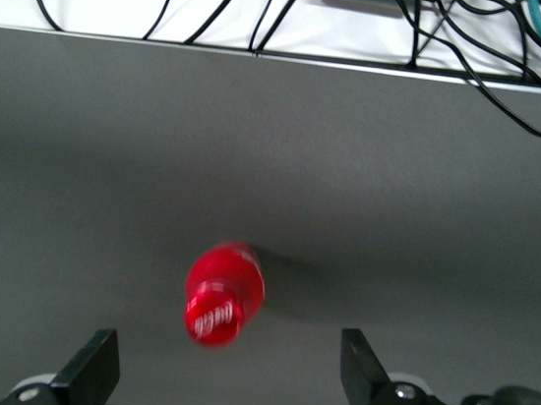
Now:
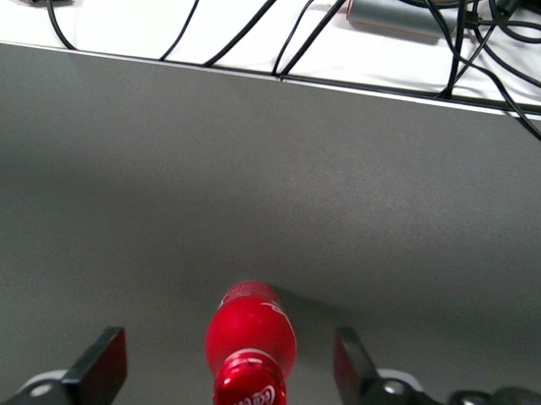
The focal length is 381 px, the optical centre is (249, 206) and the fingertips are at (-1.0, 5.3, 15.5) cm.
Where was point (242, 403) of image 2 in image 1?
[206, 316]
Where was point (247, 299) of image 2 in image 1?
[224, 251]
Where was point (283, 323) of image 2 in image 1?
[251, 268]
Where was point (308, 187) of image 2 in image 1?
[282, 154]
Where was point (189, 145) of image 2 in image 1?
[172, 119]
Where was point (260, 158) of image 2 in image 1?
[238, 129]
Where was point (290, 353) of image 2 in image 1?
[257, 294]
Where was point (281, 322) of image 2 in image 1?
[249, 267]
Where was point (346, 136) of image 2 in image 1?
[318, 106]
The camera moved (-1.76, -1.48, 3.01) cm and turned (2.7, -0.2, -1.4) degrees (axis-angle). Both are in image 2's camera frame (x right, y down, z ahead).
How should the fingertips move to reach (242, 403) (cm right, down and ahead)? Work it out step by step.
Match in image 1: (206, 316)
Lens distortion: small
Without the rotation = (206, 316) rotated by (-2.7, 0.2, 1.4) degrees = (204, 335)
Parallax in y = 335 - 403 = -68 px
Pixels from centre = 335 - 206 = 129 px
Depth = (focal length * move down - pixels from centre * move ahead) / parallax = (381 * (-1.48) - 129 * 3.01) / (-68) = (-563.88 - 388.29) / (-68) = -952.17 / (-68) = 14.0 cm
Right of the camera = (x - centre x) * depth / focal length = (242 - 249) * 14.0 / 381 = -0.3 cm
Down from the camera = (y - centre y) * depth / focal length = (403 - 206) * 14.0 / 381 = 7.2 cm
From the fingertips = (right, down, depth) - fingertips = (-0.3, 7.2, 14.0) - (-1.0, 5.3, 15.5) = (0.7, 1.9, -1.5) cm
Between the fingers? no
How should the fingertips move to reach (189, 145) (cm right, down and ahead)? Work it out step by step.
Match in image 1: (172, 119)
Lens distortion: small
Without the rotation = (172, 119) rotated by (-2.7, 0.2, 1.4) degrees = (176, 136)
Parallax in x = 176 - 189 = -13 px
Pixels from centre = 176 - 249 = -73 px
Depth = (focal length * move right - pixels from centre * move ahead) / parallax = (381 * (-1.76) - (-73) * 3.01) / (-13) = (-670.56 - (-219.73)) / (-13) = -450.83 / (-13) = 34.7 cm
Right of the camera = (x - centre x) * depth / focal length = (189 - 249) * 34.7 / 381 = -5.5 cm
Down from the camera = (y - centre y) * depth / focal length = (145 - 206) * 34.7 / 381 = -5.6 cm
From the fingertips = (right, down, depth) - fingertips = (-5.5, -5.6, 34.7) - (-1.0, 5.3, 15.5) = (-4.5, -10.9, 19.2) cm
Between the fingers? no
